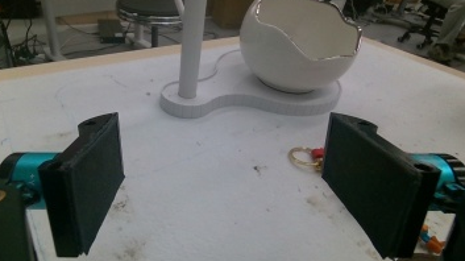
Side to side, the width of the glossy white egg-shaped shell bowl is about 12.3 cm.
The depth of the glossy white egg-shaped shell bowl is 28.6 cm.
